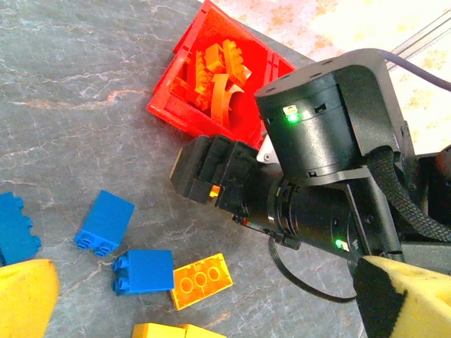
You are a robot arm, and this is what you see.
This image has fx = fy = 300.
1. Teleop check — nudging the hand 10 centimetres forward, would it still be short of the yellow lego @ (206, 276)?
Yes
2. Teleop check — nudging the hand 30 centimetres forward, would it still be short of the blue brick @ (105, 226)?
No
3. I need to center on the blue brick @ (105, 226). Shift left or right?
Left
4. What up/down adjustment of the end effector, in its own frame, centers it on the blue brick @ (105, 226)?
Down by 7.9 centimetres
